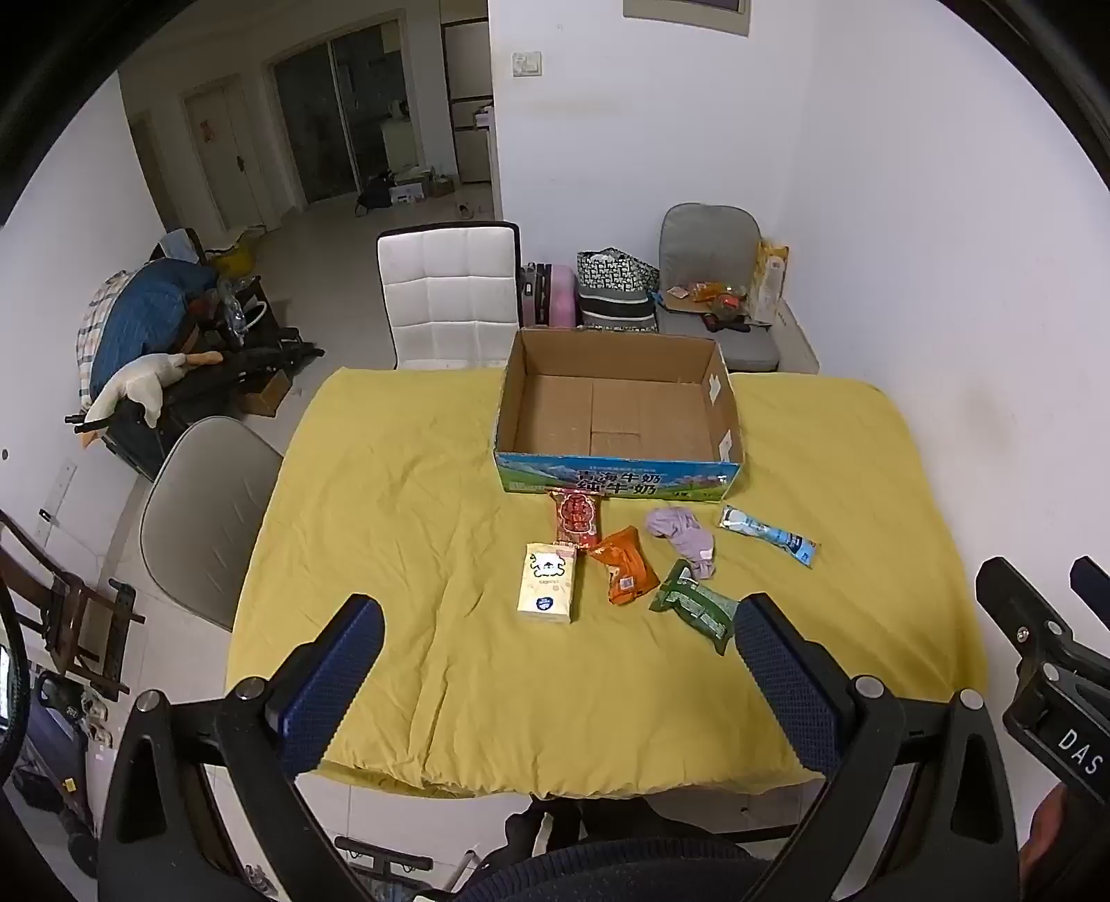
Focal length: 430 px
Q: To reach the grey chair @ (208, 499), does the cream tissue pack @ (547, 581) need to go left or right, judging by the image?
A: Left.
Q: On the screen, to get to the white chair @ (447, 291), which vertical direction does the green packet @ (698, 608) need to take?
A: Up.
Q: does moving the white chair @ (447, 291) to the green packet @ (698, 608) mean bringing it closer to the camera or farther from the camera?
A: Closer.
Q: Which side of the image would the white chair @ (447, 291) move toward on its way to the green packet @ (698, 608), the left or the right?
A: Right.
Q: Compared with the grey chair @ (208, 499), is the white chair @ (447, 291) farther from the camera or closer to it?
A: Farther.
